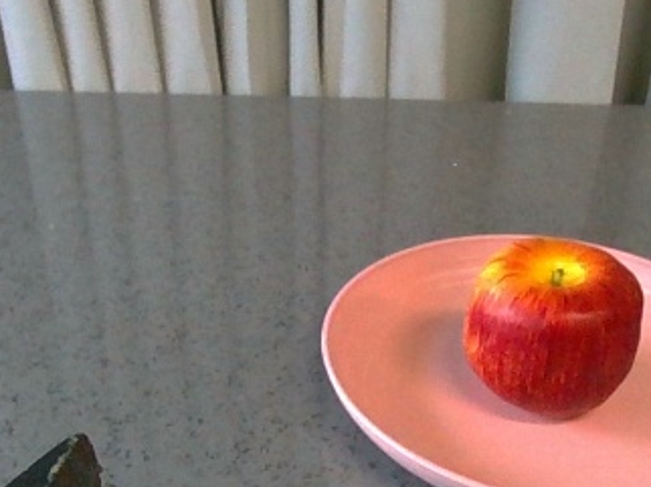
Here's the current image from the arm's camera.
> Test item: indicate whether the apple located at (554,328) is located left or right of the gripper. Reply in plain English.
Should be right.
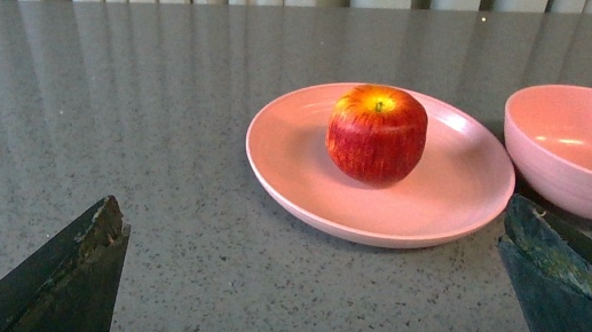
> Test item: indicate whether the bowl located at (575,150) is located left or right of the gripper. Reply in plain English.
Should be right.
